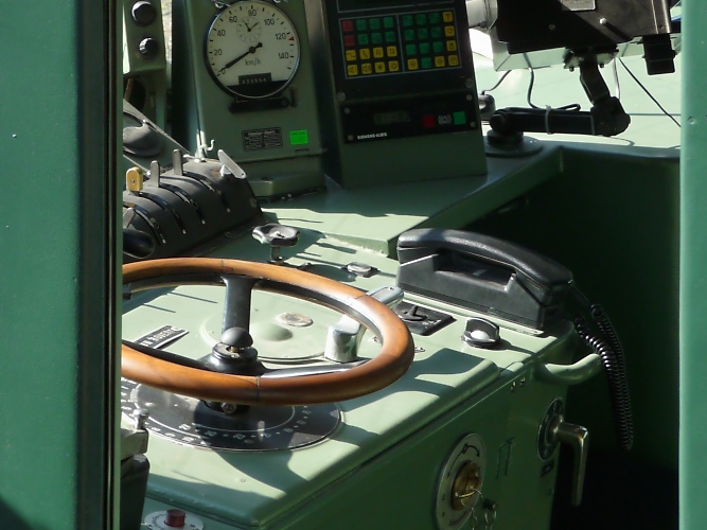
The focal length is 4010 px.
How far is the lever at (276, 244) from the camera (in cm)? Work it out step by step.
Endpoints: (251, 235), (299, 235)
Physical size ≈ 5.9 cm
Apparent size = 299 − 251 = 48 px
Distance = focal length × physical size ÷ apparent size = 4010 × 5.9 ÷ 48 = 492.9 cm
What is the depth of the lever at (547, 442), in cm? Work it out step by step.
Endpoints: (556, 399), (577, 506)
Physical size ≈ 13.1 cm
Apparent size = √((577 − 556)² + (506 − 399)²) = 109 px
Distance = focal length × physical size ÷ apparent size = 4010 × 13.1 ÷ 109 = 481.9 cm
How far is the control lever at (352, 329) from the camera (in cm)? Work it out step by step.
Endpoints: (390, 285), (332, 361)
Physical size ≈ 11.3 cm
Apparent size = √((390 − 332)² + (361 − 285)²) = 96 px
Distance = focal length × physical size ÷ apparent size = 4010 × 11.3 ÷ 96 = 472.0 cm
